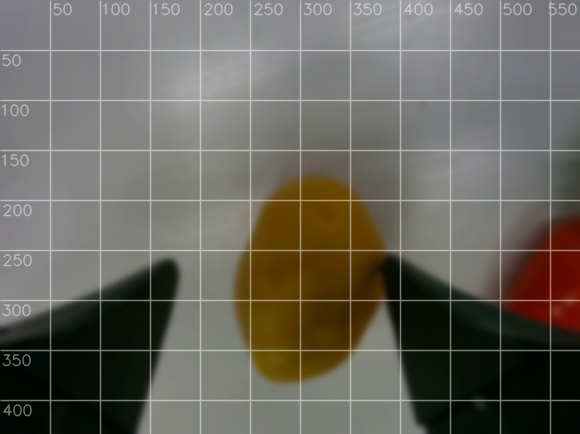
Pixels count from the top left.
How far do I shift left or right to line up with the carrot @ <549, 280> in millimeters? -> 122mm right
